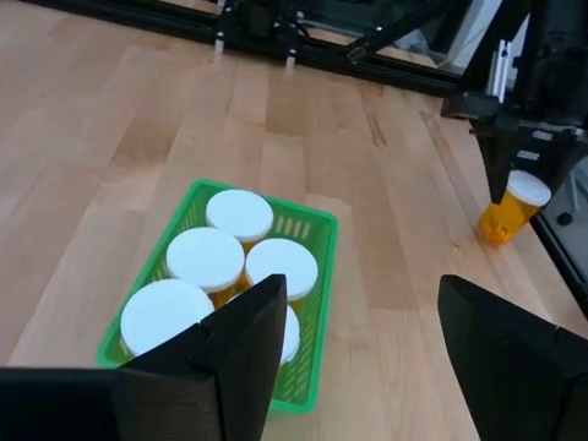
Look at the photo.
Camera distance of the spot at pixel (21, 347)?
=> 24.6 cm
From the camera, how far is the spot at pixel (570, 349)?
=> 6.0 cm
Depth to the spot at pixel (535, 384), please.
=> 6.0 cm
